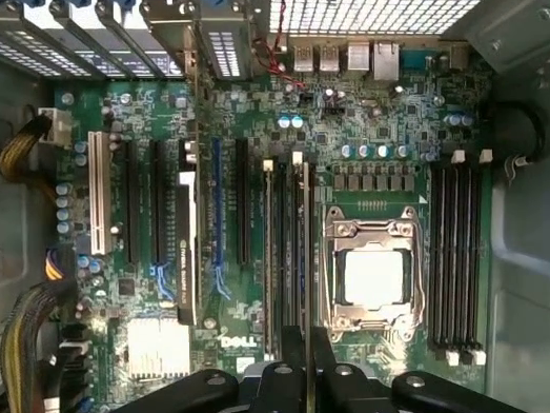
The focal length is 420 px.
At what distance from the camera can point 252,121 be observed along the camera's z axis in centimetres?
30.3

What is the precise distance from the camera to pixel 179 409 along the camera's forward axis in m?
0.087

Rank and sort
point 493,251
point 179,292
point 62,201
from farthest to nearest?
point 493,251, point 62,201, point 179,292

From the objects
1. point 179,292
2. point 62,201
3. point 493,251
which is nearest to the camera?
point 179,292

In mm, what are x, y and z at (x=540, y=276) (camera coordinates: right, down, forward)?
(169, 45, 262)

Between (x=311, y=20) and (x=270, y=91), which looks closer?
(x=311, y=20)

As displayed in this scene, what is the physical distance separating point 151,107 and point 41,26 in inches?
4.13

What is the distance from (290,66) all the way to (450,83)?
0.120 metres

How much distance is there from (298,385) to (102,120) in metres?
0.260

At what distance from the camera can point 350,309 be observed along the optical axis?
1.007 feet

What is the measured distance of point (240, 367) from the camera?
12.22 inches

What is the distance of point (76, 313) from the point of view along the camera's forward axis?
0.293 meters

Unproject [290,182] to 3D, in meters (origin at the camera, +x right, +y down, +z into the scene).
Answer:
(0.011, -0.017, 0.301)

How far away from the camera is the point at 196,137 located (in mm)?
231

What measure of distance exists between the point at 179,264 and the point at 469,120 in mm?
229

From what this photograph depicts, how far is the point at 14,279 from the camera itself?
0.259 meters

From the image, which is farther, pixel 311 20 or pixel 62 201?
pixel 62 201

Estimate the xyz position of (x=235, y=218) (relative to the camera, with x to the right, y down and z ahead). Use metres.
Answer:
(-0.029, 0.009, 0.305)

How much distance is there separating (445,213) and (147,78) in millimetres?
239

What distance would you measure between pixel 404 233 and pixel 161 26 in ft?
0.699

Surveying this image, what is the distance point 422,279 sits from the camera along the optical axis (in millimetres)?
311

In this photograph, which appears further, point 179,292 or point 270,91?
point 270,91

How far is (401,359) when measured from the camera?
313 mm
